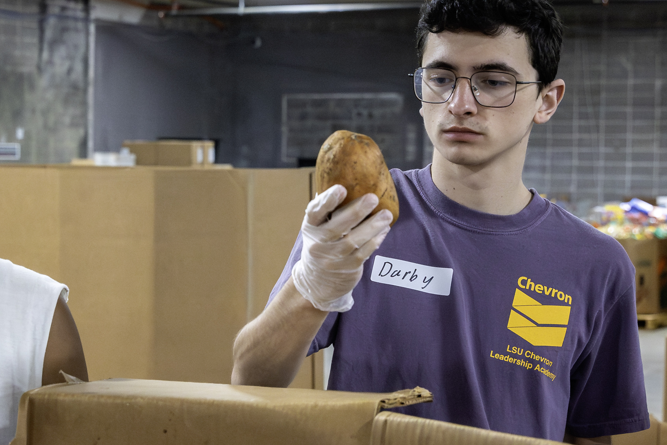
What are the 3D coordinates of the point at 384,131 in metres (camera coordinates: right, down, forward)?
(0.64, -1.15, 14.19)

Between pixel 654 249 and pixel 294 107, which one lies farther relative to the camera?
pixel 294 107

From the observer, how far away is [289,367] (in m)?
1.48

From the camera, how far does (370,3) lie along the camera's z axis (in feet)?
44.1

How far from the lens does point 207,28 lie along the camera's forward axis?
14.9m

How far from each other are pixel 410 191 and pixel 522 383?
348mm

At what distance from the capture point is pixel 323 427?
42.6 inches

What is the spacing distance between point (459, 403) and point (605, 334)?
30 cm

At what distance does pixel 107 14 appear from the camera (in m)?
13.0

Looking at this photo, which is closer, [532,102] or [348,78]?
[532,102]

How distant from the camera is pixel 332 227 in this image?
1.35 metres

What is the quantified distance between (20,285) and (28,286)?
0.04ft

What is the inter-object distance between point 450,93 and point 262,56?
13466mm

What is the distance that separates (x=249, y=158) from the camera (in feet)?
49.9

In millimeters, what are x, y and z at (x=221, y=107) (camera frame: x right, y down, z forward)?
(-1541, -1559, 15106)

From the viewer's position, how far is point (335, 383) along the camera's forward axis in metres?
1.61

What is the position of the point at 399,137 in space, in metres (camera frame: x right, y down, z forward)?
(0.83, -1.08, 14.13)

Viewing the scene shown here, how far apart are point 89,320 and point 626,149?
10.7 metres

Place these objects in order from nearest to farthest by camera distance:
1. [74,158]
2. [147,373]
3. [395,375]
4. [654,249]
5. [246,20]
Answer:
[395,375], [147,373], [654,249], [74,158], [246,20]

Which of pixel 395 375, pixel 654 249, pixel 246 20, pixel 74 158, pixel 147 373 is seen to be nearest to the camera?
pixel 395 375

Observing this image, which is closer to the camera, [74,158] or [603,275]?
[603,275]

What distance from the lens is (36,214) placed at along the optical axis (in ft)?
10.5

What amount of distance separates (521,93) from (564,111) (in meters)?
11.8
